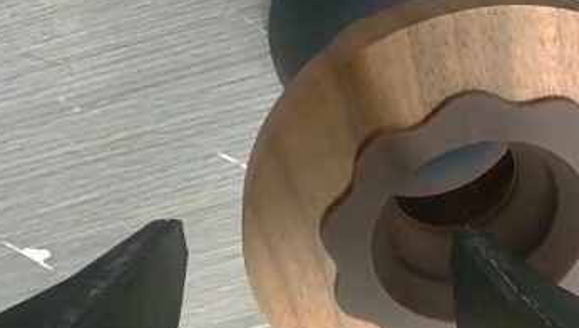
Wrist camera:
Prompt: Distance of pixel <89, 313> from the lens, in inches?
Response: 3.8 in

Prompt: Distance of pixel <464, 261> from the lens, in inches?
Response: 5.2 in

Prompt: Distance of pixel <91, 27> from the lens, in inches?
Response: 10.8 in

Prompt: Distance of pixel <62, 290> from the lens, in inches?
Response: 4.1 in

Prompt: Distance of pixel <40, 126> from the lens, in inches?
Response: 11.5 in

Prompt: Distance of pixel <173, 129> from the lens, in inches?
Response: 11.7 in

